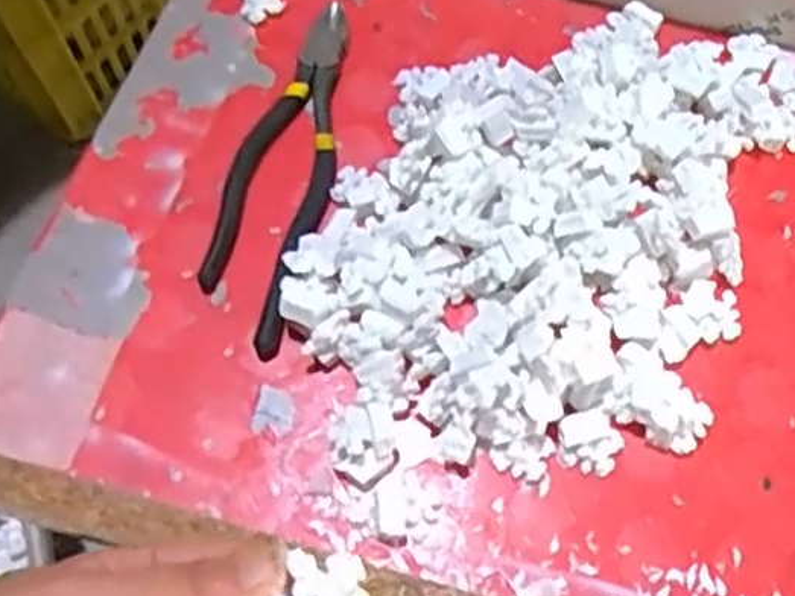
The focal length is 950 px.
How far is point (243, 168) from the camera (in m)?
0.482
